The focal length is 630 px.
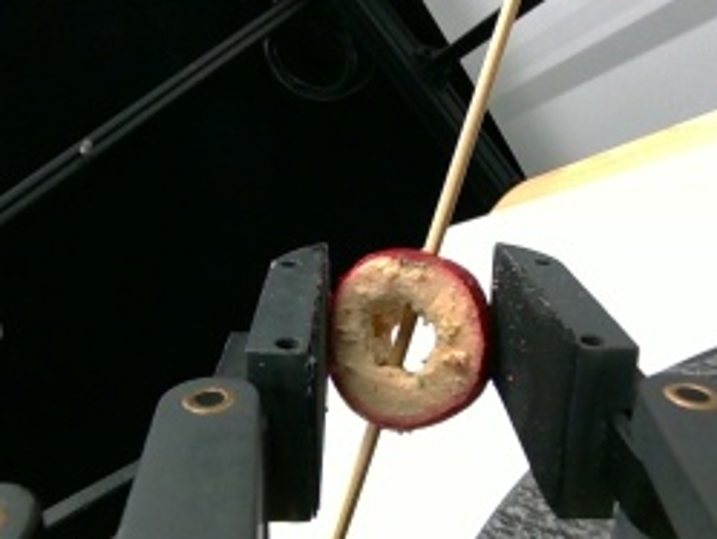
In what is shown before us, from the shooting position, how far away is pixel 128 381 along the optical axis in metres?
1.224

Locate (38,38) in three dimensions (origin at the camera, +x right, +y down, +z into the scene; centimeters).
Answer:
(-61.9, -44.7, 119.5)

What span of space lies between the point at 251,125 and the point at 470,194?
0.554m

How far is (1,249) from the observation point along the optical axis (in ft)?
3.713

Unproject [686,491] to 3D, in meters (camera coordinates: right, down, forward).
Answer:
(0.029, 0.020, 0.056)

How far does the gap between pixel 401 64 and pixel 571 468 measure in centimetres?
144.0

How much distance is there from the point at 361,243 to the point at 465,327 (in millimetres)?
1402

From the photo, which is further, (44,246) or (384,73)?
(384,73)

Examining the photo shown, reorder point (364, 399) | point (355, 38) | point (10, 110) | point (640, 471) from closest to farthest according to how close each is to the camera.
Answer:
point (640, 471) < point (364, 399) < point (10, 110) < point (355, 38)

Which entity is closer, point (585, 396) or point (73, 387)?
point (585, 396)

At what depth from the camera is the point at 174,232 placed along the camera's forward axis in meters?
1.296

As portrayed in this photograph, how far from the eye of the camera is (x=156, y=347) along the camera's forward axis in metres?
1.257

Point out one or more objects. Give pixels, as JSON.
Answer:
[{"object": "cored red fruit", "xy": [410, 338]}]

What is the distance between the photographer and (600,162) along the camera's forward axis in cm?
53.4

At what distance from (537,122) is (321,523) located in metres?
1.567

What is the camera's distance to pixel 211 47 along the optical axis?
1.366 m

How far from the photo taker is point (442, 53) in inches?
55.94

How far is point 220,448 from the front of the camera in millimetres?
61
